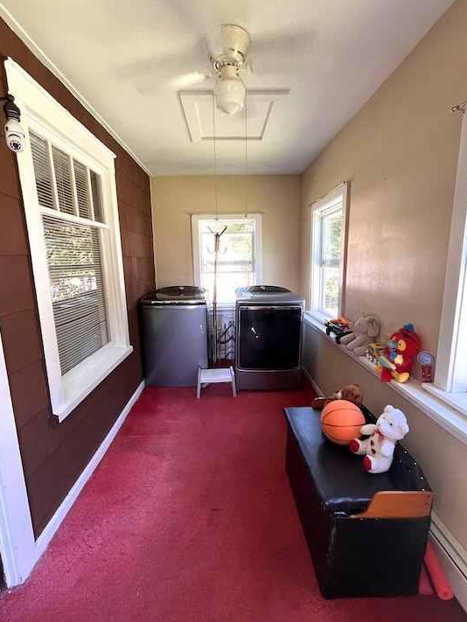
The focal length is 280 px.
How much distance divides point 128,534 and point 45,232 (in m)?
1.68

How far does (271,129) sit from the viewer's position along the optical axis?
2362 mm

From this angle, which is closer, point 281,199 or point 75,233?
point 75,233

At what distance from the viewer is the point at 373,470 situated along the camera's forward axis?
1.21 m

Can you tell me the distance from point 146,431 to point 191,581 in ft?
3.99

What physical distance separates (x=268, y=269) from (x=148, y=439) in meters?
2.50

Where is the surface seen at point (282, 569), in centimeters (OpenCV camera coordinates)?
(22, 115, 123)

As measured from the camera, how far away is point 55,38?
4.47ft

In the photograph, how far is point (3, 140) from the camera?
1.20m

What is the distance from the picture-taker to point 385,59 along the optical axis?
1.52 m

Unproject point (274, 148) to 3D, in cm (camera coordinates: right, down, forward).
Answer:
(39, -157, 276)

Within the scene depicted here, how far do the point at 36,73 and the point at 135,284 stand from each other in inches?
68.7

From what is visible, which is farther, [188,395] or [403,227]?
[188,395]

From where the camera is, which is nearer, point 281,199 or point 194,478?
point 194,478

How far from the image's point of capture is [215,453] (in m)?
2.00

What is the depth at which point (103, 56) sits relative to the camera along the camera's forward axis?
4.88 ft

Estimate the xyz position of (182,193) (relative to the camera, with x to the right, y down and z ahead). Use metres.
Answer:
(-0.64, -1.46, 3.57)

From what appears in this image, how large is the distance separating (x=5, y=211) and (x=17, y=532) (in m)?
1.35

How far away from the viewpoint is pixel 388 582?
1.10m

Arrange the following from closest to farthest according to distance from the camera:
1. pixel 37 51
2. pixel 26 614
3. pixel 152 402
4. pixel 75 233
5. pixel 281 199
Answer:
pixel 26 614, pixel 37 51, pixel 75 233, pixel 152 402, pixel 281 199

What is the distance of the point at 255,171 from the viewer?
3.48 meters

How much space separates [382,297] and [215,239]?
2113mm

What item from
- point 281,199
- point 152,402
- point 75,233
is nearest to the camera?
point 75,233
